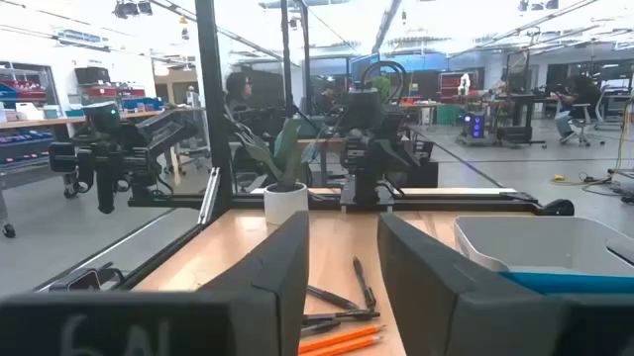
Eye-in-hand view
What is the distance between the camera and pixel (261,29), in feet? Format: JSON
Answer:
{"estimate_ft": 14.6}
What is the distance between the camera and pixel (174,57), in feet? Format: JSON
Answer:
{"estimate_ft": 16.3}
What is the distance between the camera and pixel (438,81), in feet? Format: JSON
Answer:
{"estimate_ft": 16.9}
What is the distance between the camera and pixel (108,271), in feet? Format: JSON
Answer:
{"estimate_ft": 1.5}
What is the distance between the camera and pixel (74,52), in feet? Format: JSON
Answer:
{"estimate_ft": 14.3}
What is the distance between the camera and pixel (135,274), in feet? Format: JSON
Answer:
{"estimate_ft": 1.7}
